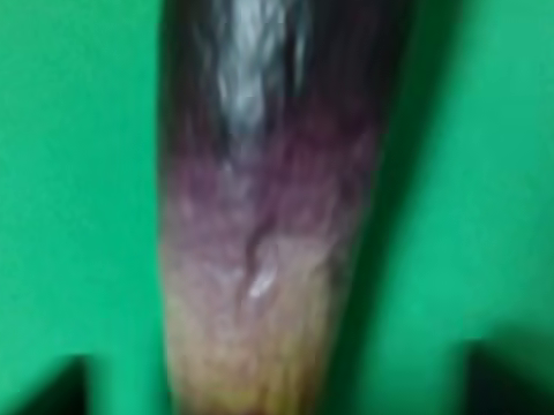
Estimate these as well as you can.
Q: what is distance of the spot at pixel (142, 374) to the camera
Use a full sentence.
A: In camera coordinates, the spot at pixel (142, 374) has a depth of 12 cm.
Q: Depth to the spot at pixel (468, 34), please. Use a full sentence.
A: From the viewpoint of this photo, the spot at pixel (468, 34) is 12 cm away.
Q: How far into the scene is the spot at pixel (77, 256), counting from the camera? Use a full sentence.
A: The spot at pixel (77, 256) appears at a camera distance of 12 cm.
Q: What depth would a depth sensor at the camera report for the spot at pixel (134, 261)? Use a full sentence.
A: From the lens, the spot at pixel (134, 261) is about 12 cm away.
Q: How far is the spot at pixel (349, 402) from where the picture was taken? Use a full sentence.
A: Seen from the camera, the spot at pixel (349, 402) lies at a depth of 12 cm.
